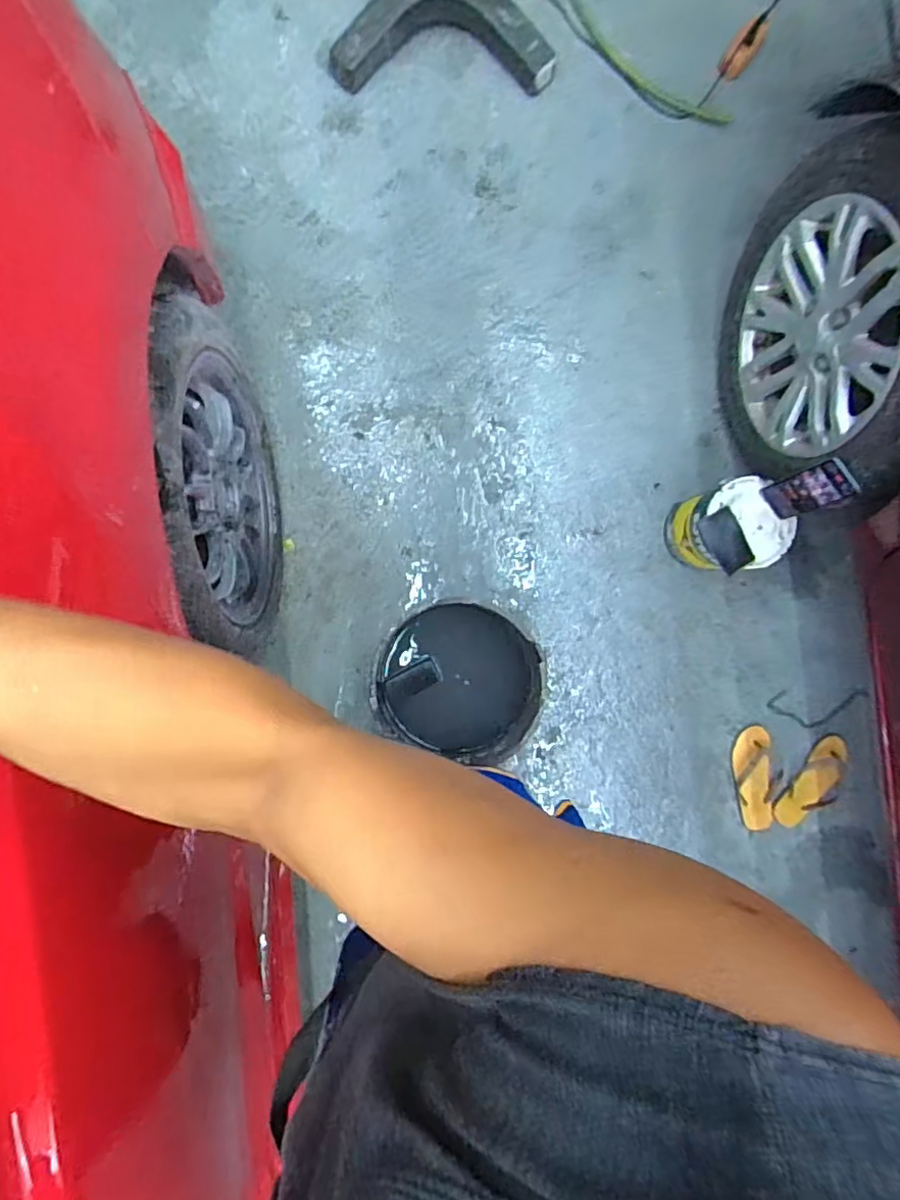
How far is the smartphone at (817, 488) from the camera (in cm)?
103.4
